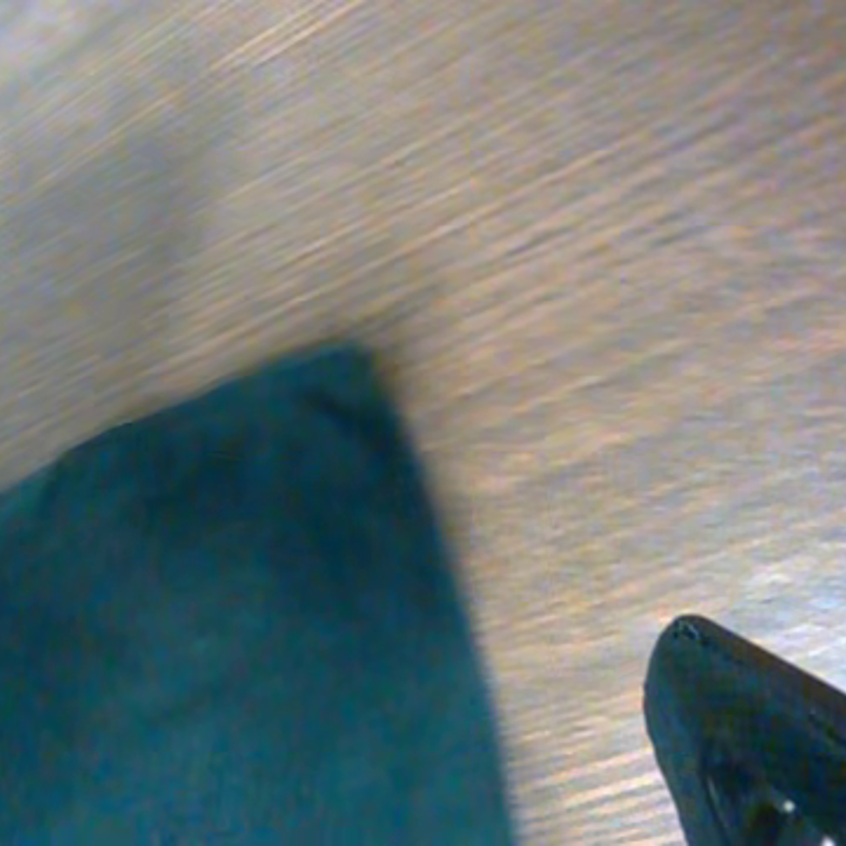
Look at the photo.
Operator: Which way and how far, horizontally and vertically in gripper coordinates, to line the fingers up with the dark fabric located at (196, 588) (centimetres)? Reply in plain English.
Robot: To center the dark fabric located at (196, 588) on the tool axis, the gripper moves 3.0 centimetres left and 5.0 centimetres down.
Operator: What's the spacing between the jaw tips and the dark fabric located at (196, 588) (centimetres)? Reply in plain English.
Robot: Straight-line range from the fingertips to the dark fabric located at (196, 588): 10.6 centimetres.
